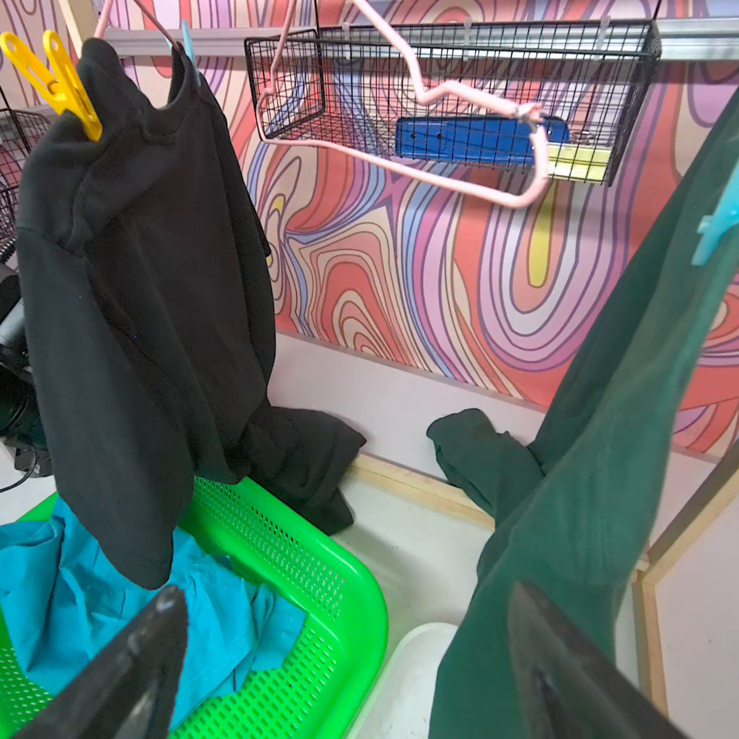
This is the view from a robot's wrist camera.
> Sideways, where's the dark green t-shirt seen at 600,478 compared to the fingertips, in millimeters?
Best guess: 86 mm to the right.
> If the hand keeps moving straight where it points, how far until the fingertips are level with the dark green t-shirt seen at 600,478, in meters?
Approximately 0.051 m.
